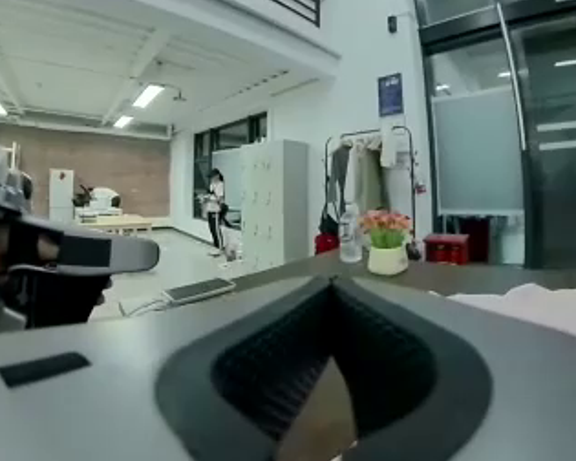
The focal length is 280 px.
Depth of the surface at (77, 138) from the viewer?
5.4 m
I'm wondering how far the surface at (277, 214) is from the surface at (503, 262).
2.5 m
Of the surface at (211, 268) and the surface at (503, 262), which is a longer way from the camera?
the surface at (211, 268)
